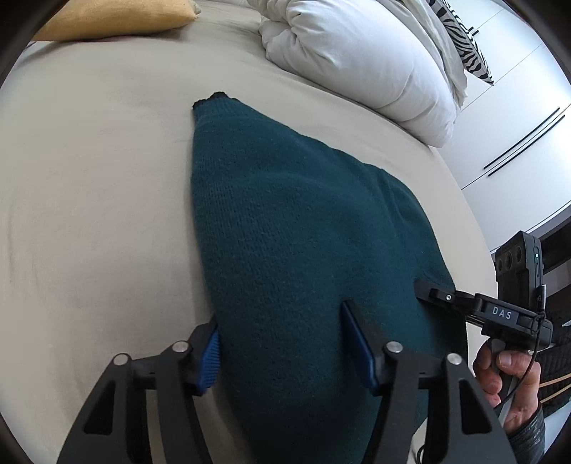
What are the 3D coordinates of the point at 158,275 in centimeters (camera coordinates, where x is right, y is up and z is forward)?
(-6.6, -1.5, 9.9)

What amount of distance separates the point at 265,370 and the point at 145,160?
0.145 metres

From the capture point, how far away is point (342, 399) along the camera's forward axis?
0.279 feet

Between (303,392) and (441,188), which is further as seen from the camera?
(441,188)

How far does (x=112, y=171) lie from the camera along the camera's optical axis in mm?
102

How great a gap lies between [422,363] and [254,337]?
0.227 ft

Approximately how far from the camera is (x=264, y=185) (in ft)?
0.375

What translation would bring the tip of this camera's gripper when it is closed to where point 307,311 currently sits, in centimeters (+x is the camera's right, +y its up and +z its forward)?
(1.0, 0.5, -3.5)

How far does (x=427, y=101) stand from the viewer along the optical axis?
0.333 metres

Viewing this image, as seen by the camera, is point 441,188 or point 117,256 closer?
point 117,256

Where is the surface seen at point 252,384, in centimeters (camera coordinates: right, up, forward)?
(-1.5, -6.1, 8.2)

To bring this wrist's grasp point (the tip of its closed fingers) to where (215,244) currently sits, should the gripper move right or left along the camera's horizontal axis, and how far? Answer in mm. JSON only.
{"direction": "left", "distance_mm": 35}

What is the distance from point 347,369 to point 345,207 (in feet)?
0.322

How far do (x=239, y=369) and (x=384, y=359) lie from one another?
0.201ft

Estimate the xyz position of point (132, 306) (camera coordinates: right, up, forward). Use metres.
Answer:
(-0.077, -0.030, 0.086)

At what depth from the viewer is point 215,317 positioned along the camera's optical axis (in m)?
0.096

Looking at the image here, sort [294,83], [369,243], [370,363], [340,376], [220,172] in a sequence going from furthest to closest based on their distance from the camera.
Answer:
[294,83] → [369,243] → [220,172] → [340,376] → [370,363]

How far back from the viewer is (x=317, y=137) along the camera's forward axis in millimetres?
222

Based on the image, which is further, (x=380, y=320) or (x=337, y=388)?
(x=380, y=320)

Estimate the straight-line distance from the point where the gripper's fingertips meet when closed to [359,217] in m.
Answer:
0.075

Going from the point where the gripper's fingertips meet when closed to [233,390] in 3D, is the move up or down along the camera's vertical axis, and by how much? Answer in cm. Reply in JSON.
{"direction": "down", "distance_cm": 3.3}

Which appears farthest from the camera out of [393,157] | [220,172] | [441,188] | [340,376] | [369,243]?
[441,188]

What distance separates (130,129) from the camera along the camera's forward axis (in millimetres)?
118

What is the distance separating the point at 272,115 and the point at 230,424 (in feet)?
0.857

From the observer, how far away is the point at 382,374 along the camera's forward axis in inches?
2.41

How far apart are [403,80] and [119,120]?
17.68 inches

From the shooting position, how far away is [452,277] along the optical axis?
10.59 inches
